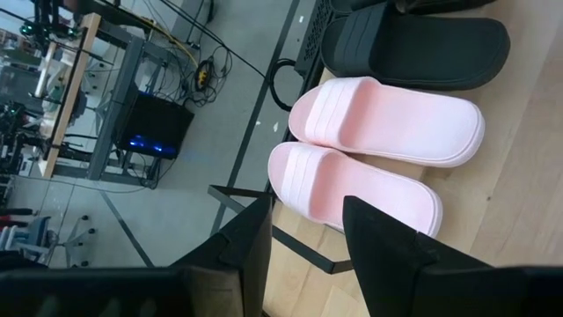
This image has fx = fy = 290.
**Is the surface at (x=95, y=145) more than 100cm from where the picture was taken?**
Yes

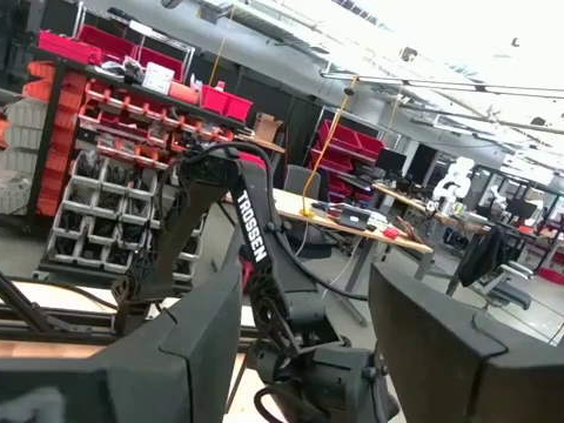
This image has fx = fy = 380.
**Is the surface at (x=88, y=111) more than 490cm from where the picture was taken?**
No

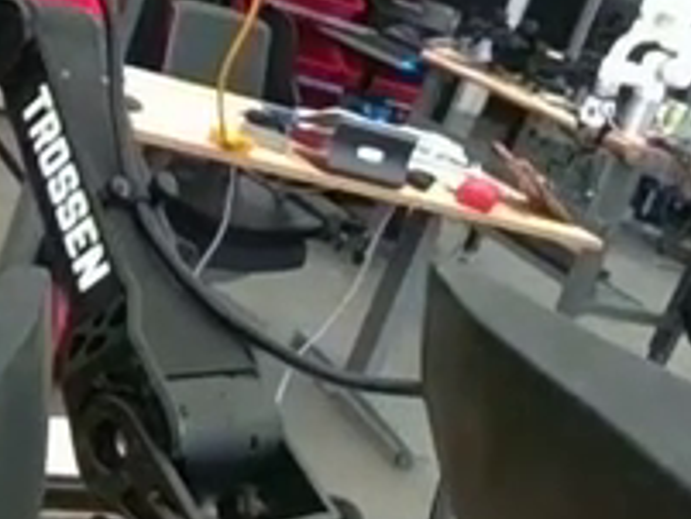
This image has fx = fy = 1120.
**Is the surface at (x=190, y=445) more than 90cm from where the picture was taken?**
No

